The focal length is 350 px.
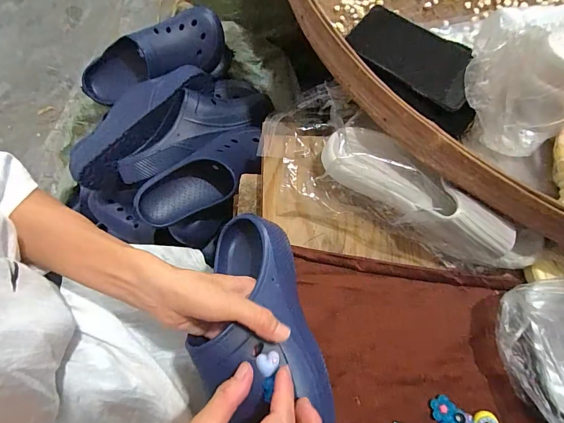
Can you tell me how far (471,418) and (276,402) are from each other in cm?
24.3

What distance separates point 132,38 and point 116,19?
1.086m

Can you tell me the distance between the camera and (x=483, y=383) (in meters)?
0.384

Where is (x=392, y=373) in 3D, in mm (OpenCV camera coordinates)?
(120, 176, 386)

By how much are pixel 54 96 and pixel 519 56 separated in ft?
4.836

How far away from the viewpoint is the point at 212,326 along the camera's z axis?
12.95 inches

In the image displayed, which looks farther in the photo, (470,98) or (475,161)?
(470,98)

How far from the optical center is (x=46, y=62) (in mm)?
1399

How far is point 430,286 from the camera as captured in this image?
0.418 metres

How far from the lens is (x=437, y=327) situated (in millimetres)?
406

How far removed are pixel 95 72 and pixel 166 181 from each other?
11.91 inches

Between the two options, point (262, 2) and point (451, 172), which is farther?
point (262, 2)

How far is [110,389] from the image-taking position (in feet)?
1.195

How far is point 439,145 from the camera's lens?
0.358 meters

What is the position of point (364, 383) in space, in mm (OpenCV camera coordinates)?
(88, 185, 380)

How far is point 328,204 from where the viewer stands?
1.439ft

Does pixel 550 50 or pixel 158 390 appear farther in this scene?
pixel 158 390

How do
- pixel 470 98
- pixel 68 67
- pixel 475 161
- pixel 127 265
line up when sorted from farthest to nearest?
pixel 68 67
pixel 470 98
pixel 475 161
pixel 127 265

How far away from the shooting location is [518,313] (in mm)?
362

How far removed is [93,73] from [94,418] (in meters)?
0.617

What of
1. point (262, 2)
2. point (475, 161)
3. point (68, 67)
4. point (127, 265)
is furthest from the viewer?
point (68, 67)

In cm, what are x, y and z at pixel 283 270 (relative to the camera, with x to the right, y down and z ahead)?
(0.1, 6.0, 35.7)

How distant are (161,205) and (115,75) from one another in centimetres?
32.5
